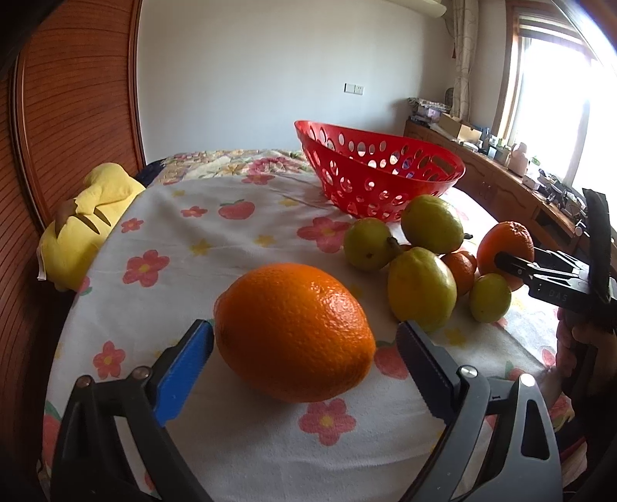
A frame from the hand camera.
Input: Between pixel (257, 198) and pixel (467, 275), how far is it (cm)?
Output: 28.6 centimeters
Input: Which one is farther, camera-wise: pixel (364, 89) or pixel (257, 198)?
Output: pixel (364, 89)
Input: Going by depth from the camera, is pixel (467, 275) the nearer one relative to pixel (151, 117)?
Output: yes
